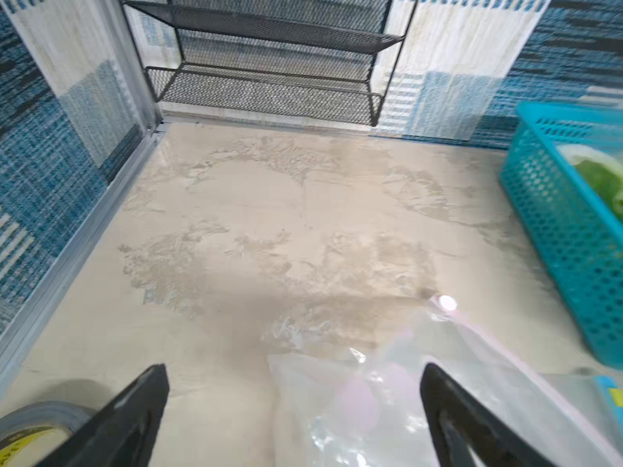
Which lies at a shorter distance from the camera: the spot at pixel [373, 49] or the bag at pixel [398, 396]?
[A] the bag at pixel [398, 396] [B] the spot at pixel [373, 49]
A
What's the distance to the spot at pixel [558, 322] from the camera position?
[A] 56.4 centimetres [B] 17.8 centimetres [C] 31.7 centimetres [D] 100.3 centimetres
C
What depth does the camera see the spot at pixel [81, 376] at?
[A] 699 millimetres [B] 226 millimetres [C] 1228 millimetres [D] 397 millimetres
B
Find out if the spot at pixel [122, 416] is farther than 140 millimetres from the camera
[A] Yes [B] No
B
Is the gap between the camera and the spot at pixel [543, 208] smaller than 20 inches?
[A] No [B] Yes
B
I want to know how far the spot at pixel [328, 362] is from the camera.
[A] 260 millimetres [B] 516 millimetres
A
